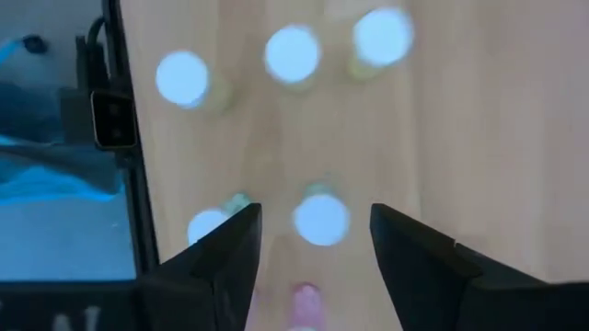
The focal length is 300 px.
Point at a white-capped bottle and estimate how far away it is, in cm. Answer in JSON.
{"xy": [321, 221], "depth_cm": 14.8}
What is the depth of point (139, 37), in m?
0.21
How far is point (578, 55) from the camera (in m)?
0.23
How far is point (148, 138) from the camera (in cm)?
21.6
